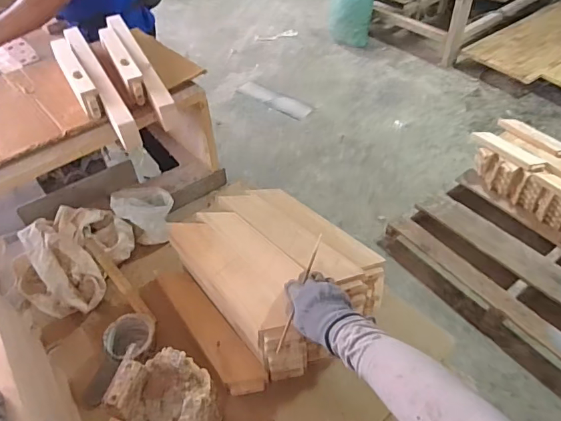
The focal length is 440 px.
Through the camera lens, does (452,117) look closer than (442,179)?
No

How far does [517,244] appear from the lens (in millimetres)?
1599

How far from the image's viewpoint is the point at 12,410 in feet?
1.587

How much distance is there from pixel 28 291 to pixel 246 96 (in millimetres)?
1885

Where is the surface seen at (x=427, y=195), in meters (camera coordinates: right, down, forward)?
(0.616, -0.063, 1.866)

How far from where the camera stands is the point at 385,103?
92.48 inches

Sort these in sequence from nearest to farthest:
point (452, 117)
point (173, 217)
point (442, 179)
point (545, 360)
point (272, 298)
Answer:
point (272, 298) < point (173, 217) < point (545, 360) < point (442, 179) < point (452, 117)

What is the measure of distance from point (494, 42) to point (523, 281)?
160.7 cm

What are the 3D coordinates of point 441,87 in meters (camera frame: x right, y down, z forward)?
(0.860, -0.660, 2.379)

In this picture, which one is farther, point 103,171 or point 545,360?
point 545,360

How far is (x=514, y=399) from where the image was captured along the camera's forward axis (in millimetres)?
1374

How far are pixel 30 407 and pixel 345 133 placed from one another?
1.914 metres

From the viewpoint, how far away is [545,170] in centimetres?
165.8

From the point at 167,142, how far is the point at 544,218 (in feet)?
4.673

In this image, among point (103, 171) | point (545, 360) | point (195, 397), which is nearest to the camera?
point (195, 397)

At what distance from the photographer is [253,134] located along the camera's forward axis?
2.317 m

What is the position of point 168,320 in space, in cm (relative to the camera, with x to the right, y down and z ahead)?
(-20.3, 19.9, 80.7)

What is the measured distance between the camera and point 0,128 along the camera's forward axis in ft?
2.589

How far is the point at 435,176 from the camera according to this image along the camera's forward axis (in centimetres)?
195.9

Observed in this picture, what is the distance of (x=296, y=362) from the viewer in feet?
2.272

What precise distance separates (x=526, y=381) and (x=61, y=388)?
1320 millimetres

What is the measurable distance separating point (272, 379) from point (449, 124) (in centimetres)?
193.5

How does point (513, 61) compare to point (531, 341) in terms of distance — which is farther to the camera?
point (513, 61)
